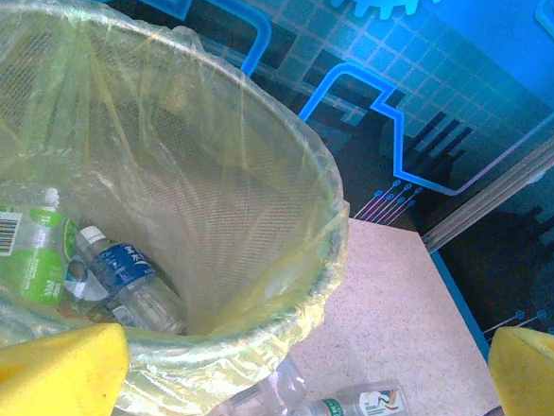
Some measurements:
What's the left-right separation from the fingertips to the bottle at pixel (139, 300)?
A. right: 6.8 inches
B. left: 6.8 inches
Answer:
B. left: 6.8 inches
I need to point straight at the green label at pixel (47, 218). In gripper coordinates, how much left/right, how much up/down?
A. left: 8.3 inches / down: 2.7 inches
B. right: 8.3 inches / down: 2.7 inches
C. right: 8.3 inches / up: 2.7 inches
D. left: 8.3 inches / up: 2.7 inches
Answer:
A. left: 8.3 inches / down: 2.7 inches
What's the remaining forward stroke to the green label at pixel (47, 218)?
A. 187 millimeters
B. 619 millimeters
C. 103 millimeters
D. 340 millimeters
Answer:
A. 187 millimeters
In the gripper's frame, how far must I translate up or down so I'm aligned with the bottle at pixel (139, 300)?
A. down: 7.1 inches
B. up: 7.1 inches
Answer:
A. down: 7.1 inches
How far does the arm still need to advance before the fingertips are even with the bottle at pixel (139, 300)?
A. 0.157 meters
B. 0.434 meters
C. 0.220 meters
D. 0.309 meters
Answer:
C. 0.220 meters
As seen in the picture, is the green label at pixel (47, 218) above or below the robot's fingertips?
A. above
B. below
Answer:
A. above
